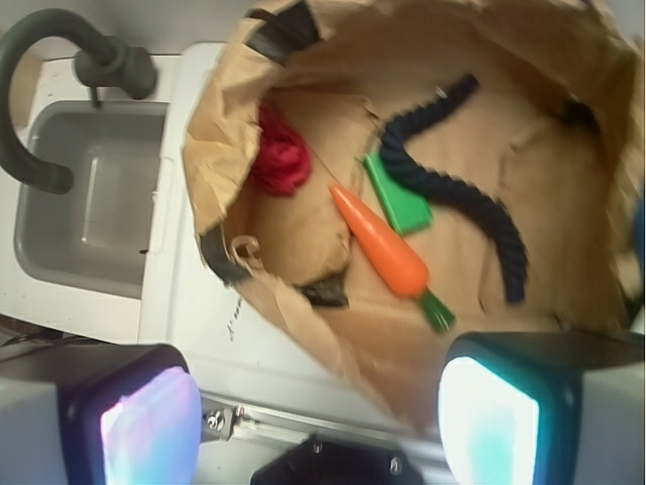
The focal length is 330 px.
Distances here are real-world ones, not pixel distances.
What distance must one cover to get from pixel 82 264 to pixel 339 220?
0.270 meters

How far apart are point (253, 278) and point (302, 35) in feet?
0.408

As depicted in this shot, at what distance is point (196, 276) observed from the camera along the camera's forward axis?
273 mm

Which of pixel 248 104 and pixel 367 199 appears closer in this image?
pixel 248 104

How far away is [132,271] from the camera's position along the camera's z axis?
1.055 ft

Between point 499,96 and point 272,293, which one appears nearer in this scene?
point 272,293

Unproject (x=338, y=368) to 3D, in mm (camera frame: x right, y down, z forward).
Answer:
(12, 48, 132)

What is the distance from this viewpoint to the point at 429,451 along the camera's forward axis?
0.238 meters

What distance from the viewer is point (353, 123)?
0.822ft

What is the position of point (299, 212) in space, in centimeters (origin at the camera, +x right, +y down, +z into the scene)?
(-0.6, -2.6, 25.5)

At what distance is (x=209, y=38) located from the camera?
0.899 ft

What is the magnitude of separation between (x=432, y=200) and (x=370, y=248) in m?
0.060

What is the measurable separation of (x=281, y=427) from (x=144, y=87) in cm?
31.5

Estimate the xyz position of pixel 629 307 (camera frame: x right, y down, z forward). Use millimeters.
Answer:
(133, 25, 124)

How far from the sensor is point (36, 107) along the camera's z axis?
0.332 meters

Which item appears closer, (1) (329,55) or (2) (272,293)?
(2) (272,293)

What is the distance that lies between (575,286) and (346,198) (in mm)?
172

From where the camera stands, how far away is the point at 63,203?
35.0 centimetres

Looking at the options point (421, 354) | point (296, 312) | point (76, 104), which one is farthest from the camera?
point (76, 104)

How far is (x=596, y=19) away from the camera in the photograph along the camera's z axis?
0.504 feet

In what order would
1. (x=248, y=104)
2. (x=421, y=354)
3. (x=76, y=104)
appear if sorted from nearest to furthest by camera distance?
1. (x=248, y=104)
2. (x=421, y=354)
3. (x=76, y=104)

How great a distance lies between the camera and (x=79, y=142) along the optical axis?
354mm

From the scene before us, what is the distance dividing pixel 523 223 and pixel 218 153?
0.211 meters
